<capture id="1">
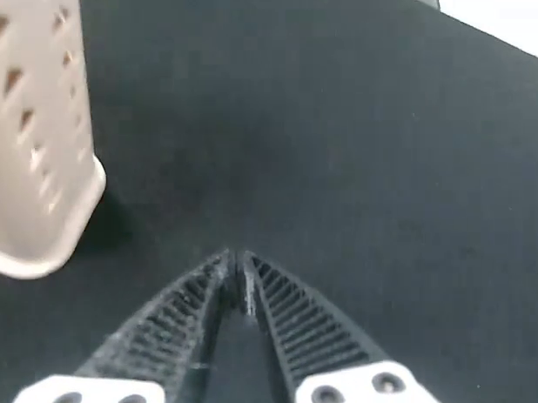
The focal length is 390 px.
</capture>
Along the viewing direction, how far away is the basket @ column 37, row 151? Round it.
14 cm.
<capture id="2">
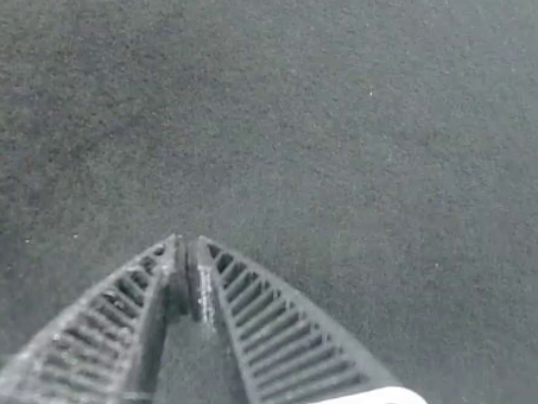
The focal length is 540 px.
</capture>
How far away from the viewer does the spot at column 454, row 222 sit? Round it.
23 cm.
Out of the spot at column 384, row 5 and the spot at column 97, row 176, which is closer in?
The spot at column 97, row 176.
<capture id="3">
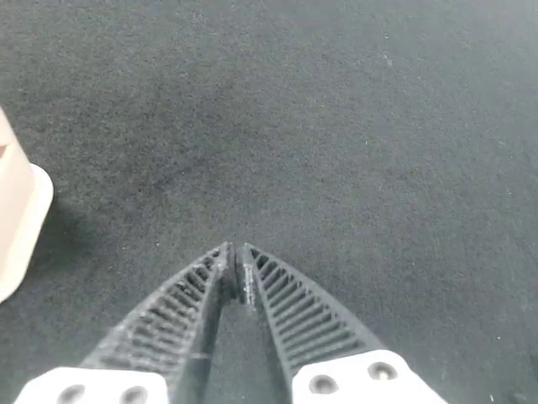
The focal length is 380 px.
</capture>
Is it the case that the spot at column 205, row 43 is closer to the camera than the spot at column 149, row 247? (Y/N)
N.
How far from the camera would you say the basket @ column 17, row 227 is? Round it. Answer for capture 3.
15 cm.
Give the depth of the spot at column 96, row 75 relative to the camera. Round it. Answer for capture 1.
25 cm.
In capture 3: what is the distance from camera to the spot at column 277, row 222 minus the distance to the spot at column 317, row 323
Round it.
9 cm.
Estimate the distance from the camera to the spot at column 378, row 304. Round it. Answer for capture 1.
24 cm.
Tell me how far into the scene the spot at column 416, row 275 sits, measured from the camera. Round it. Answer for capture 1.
25 cm.
